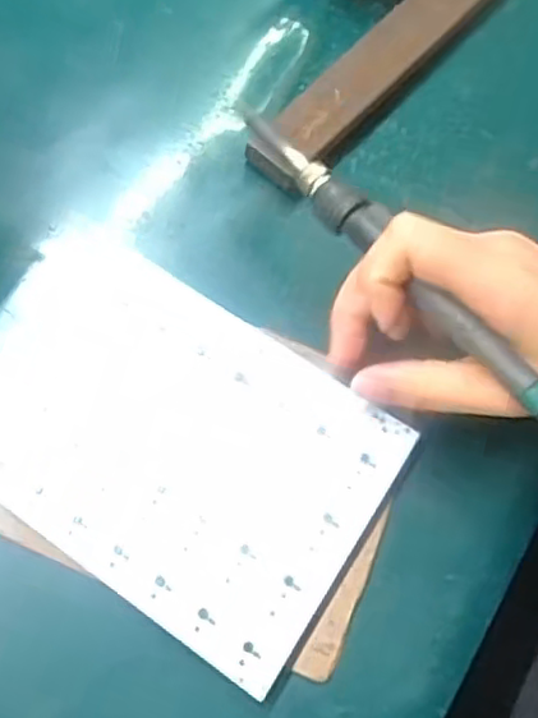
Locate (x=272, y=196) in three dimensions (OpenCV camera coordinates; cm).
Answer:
(0.1, -8.3, 39.2)

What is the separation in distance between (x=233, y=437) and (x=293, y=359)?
0.147 feet

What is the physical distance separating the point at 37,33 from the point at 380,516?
1.018 ft

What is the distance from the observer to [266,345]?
351 millimetres

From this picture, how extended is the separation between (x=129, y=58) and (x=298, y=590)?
11.18 inches

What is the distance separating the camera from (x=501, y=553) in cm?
34.5

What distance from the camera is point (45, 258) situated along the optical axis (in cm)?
36.9

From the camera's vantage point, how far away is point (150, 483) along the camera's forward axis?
1.072 ft

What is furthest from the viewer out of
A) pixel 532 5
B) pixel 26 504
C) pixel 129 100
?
pixel 532 5

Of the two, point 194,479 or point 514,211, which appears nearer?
point 194,479

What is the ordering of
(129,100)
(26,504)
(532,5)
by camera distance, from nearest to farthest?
(26,504), (129,100), (532,5)

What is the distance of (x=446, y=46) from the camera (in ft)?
1.383

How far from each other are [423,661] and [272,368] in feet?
0.434

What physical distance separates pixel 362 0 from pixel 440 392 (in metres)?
0.249

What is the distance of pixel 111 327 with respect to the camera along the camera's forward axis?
0.347m

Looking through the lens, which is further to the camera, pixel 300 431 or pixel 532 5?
pixel 532 5

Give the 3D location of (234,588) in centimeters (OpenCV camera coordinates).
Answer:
(-1.5, 9.2, 31.7)

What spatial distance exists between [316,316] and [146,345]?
0.084 metres

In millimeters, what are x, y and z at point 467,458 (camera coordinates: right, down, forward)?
(83, 42, 347)

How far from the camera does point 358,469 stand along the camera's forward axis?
338 millimetres

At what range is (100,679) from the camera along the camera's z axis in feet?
1.027

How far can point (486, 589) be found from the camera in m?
0.341

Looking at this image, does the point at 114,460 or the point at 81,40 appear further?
the point at 81,40
